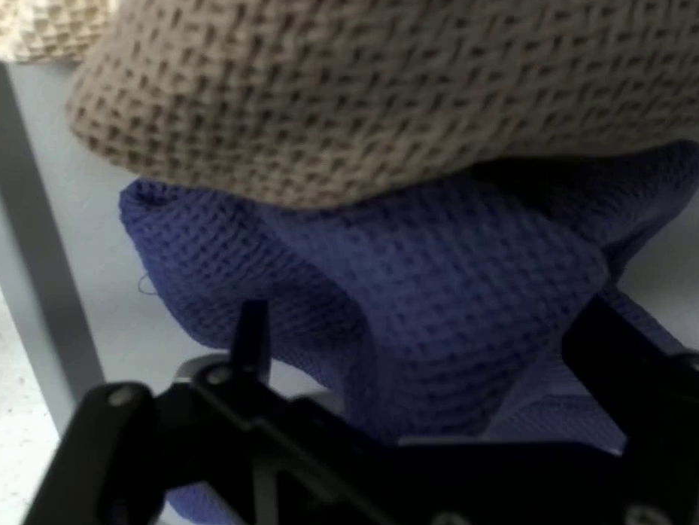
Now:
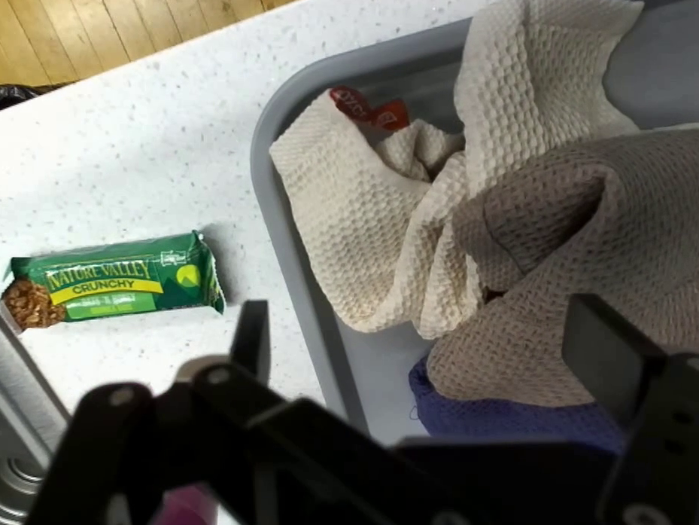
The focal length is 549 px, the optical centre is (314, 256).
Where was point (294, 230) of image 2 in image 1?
out of view
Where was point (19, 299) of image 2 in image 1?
out of view
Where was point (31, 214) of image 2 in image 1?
out of view
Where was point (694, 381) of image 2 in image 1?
on the gripper
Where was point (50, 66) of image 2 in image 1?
out of view
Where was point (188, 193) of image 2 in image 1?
out of view
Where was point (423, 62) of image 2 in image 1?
out of view
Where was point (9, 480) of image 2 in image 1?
out of view
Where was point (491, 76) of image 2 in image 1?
out of view
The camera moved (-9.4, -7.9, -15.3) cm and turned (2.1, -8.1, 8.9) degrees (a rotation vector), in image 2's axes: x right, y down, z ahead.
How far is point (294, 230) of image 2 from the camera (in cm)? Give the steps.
Match in image 1: out of view, so can't triangulate
Depth by eye ≈ 30.7 cm
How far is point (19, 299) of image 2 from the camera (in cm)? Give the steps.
Match in image 1: out of view, so can't triangulate
Depth by eye ≈ 32.9 cm
